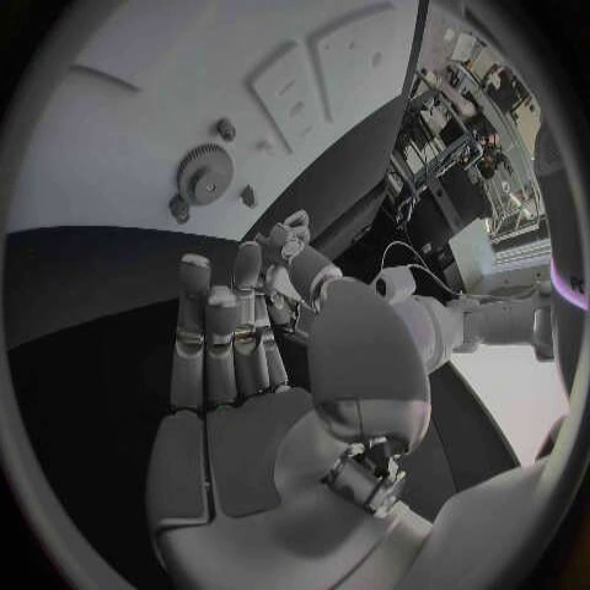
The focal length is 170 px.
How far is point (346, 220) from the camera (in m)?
0.945
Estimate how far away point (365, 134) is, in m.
0.248
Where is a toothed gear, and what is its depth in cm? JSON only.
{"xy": [205, 172], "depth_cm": 13.0}
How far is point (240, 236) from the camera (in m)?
0.316
